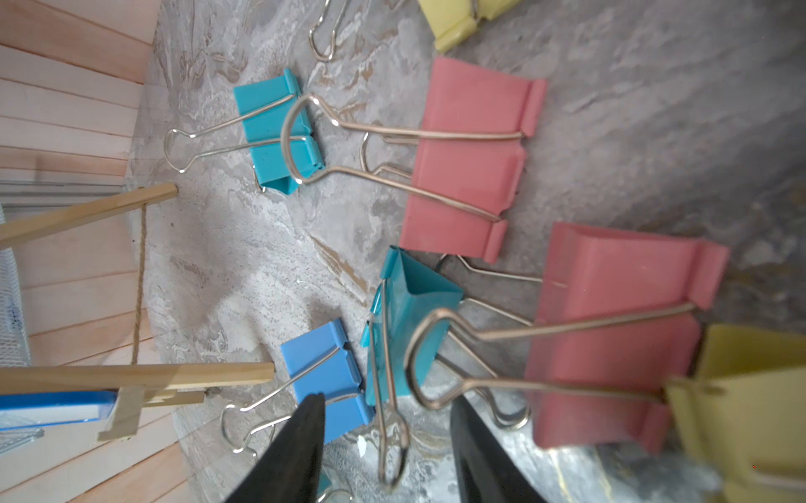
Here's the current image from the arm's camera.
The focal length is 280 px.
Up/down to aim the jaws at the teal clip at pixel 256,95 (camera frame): Up.
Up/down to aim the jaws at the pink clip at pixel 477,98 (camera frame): Up.
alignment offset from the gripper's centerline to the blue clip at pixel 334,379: Left 3 cm, then down 3 cm.
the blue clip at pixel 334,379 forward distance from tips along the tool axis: 4 cm.
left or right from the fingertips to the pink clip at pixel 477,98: Right.
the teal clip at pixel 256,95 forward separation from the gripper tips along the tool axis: 10 cm.
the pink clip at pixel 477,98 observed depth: 8 cm.
